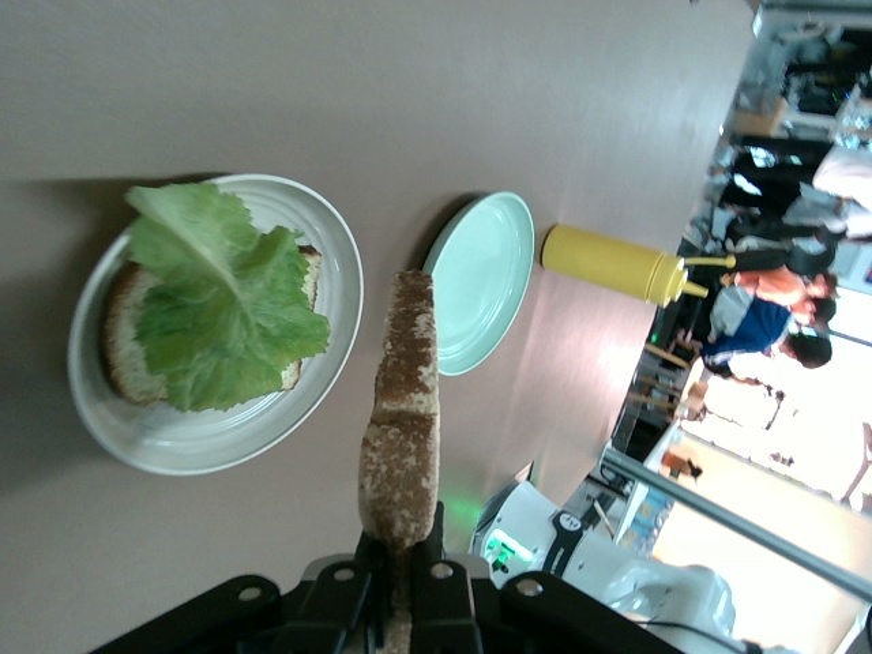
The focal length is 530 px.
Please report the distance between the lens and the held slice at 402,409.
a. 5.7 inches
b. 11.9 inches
a
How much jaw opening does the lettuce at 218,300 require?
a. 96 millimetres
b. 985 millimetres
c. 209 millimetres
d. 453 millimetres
a
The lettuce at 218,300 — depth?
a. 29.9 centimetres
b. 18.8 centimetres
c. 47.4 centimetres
a
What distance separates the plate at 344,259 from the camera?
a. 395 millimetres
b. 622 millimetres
a
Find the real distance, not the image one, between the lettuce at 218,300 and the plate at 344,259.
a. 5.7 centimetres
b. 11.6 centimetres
b
